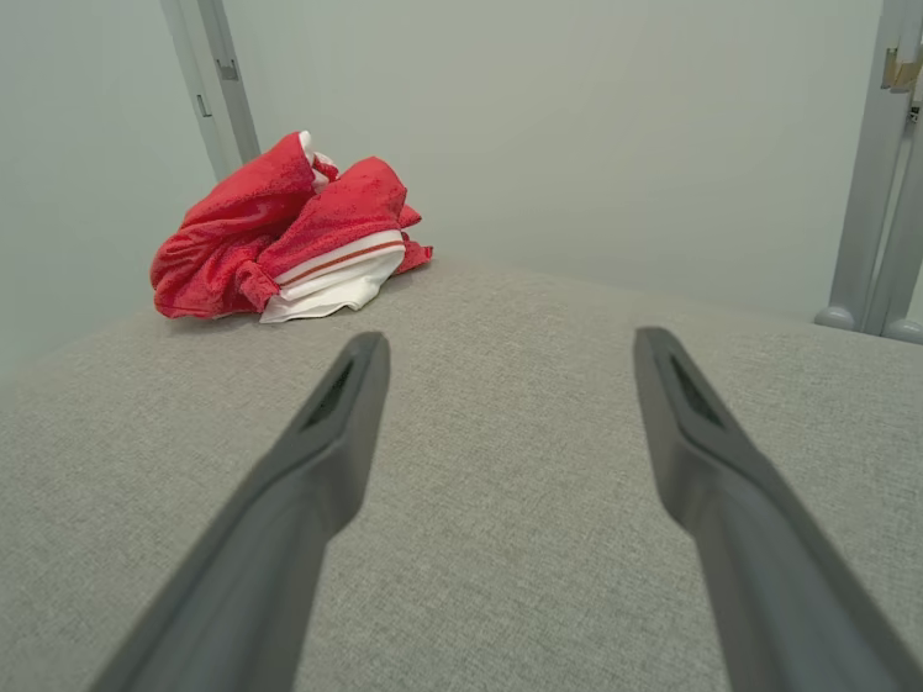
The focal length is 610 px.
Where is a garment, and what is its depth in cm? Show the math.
Location: (288, 248)
Opposite edges: (187, 315), (394, 172)
Size in pixels = sqrt((394 - 187)**2 + (315 - 172)**2) = 252 px
Actual size ~ 19.0 cm
Distance from the camera = focal length * actual size / size in pixels = 610 * 19.0 / 252 = 46.0 cm
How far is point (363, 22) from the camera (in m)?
0.864
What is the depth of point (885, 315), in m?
0.632
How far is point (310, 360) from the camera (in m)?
0.393
